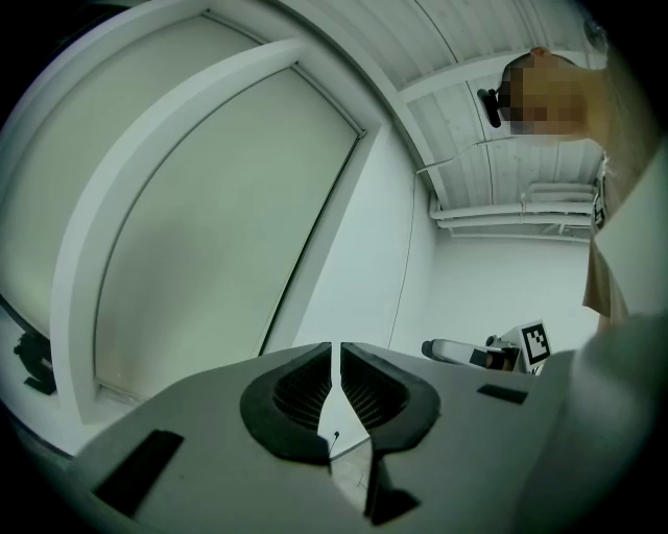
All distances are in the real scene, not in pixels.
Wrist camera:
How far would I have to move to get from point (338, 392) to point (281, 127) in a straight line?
160.9 cm
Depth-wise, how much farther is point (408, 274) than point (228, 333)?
70.0 cm
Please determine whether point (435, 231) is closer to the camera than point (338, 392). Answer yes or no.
No
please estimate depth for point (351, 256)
81.2 cm
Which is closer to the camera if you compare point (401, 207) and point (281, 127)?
Point (281, 127)
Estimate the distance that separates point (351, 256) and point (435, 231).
172.8 cm
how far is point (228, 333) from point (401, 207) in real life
141.3 cm
